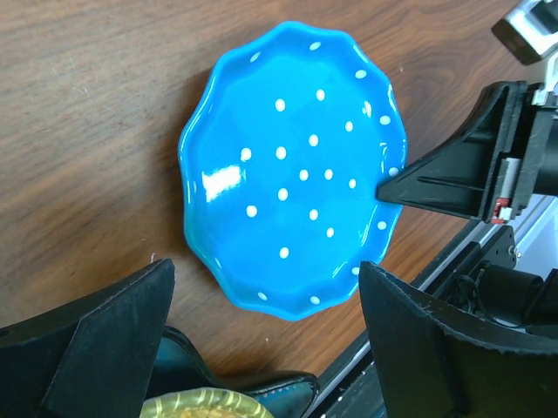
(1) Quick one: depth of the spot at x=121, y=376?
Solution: 0.098 m.
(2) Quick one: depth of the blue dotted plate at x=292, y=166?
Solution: 0.236 m.
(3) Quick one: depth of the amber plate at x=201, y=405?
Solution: 0.180 m.
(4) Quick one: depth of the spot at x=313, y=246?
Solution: 0.257 m.
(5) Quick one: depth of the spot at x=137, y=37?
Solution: 0.181 m.
